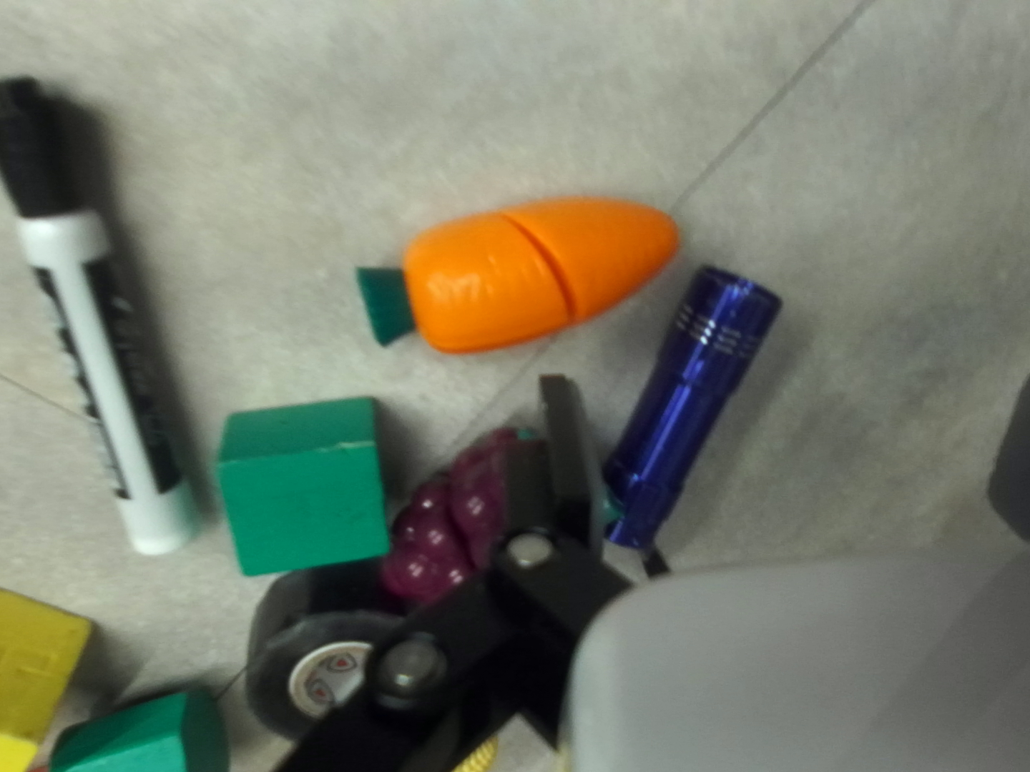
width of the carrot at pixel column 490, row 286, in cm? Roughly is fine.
3 centimeters

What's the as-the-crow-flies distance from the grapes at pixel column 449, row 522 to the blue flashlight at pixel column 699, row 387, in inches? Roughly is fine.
3 inches

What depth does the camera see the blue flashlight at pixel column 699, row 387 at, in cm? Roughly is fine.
21 centimeters

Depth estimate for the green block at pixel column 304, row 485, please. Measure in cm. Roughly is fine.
20 centimeters

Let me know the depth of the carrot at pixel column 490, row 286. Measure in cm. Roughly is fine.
18 centimeters

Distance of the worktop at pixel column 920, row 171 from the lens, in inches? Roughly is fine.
9 inches

